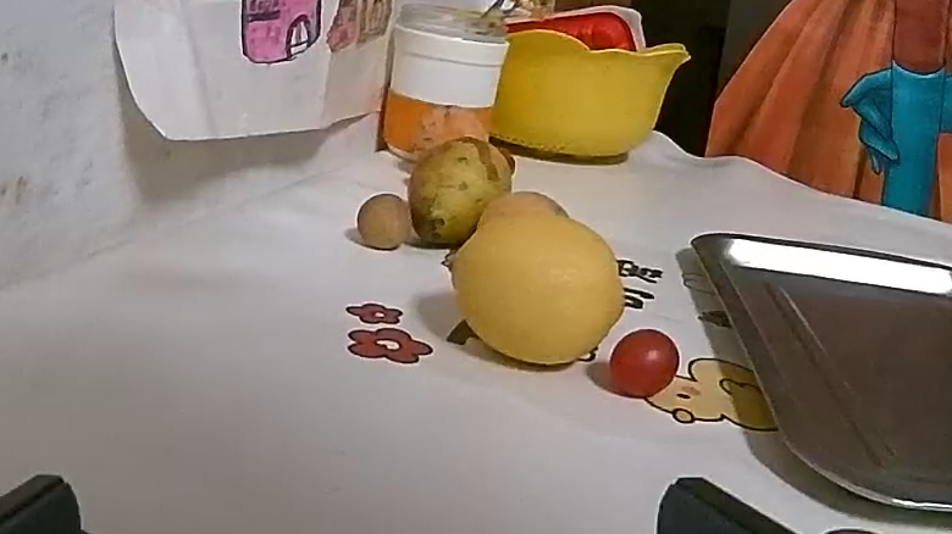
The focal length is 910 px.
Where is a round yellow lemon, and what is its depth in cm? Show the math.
Location: (540, 291)
Edges: (458, 306), (618, 272)
Apparent size = sqrt((618 - 458)**2 + (306 - 272)**2) = 164 px
Actual size ~ 5.9 cm
Distance from the camera = focal length * actual size / apparent size = 910 * 5.9 / 164 = 32.7 cm
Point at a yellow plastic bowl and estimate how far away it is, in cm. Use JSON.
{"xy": [566, 99], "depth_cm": 68.2}
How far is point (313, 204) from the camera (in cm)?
50.6
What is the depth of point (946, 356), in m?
0.386
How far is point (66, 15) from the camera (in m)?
0.334
